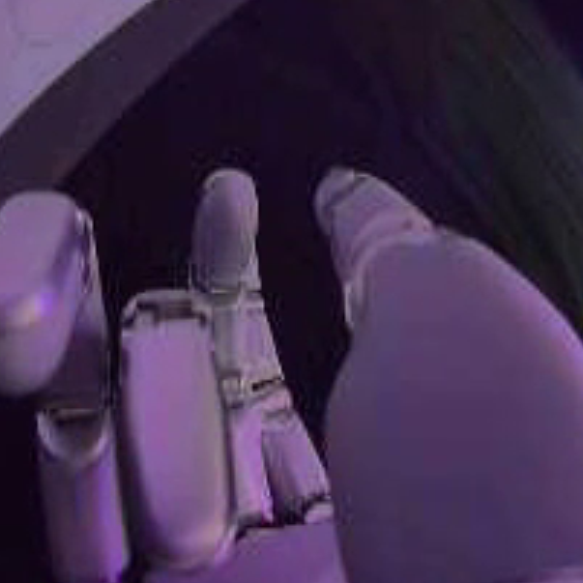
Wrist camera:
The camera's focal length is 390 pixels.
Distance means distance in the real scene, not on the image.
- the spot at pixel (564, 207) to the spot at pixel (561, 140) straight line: 1.3 feet
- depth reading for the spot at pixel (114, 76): 0.9 feet
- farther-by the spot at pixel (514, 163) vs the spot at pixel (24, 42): 4.0 feet
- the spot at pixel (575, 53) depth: 7.5 feet
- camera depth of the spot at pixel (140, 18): 0.8 feet
